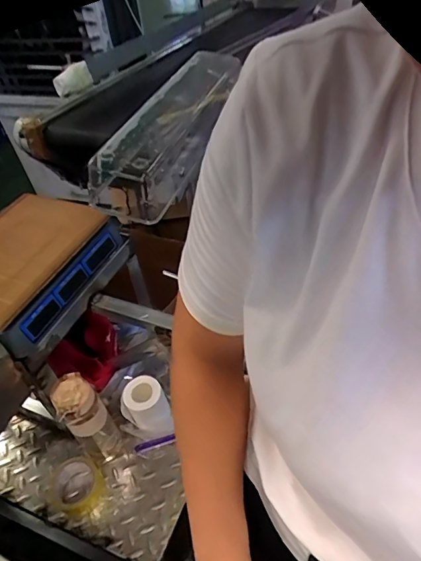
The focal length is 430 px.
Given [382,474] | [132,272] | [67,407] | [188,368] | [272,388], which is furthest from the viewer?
[132,272]

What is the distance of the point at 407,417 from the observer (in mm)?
221

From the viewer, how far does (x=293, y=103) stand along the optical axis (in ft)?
0.706

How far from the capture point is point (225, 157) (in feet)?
0.819

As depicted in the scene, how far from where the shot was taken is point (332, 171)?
0.217 metres

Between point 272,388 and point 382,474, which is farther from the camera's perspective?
point 272,388

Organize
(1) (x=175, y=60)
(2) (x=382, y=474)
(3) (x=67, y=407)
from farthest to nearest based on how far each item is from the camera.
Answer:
(1) (x=175, y=60), (3) (x=67, y=407), (2) (x=382, y=474)

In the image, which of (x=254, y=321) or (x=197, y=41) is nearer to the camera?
(x=254, y=321)

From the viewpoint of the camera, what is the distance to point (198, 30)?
1.899 m

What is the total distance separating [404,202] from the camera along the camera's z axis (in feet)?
0.647

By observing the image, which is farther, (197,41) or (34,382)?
(197,41)

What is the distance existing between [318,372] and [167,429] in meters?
0.703

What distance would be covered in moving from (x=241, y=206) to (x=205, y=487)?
0.934 ft

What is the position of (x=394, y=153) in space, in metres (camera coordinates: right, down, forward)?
(0.084, -0.058, 0.196)

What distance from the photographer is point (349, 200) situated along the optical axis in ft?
0.701

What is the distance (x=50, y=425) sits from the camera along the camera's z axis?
930 millimetres

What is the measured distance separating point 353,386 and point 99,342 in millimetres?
865

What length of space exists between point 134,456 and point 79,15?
5.692 feet

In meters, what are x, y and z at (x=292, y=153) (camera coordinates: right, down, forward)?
(0.041, -0.064, 0.217)

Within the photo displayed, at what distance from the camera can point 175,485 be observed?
0.825 meters

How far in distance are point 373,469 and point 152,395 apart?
66.6 cm

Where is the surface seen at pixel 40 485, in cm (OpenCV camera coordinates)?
(-33.3, 40.2, 84.1)

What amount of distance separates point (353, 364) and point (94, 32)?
1942mm
